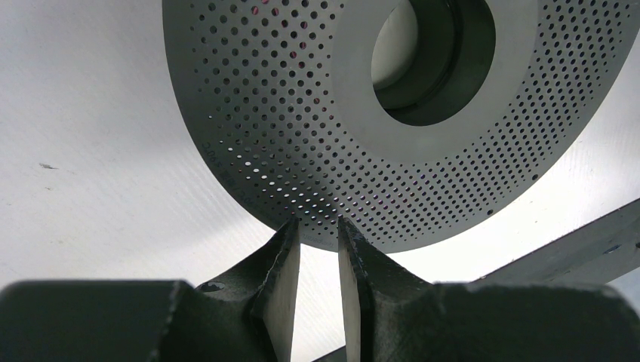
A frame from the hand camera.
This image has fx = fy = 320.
Ignoring sideways offset, the dark grey two-flanged spool is ahead of the fingertips along the approach axis by 0.9 in.
Measured left/right from the fingertips, the dark grey two-flanged spool sits 0.2 in to the left.
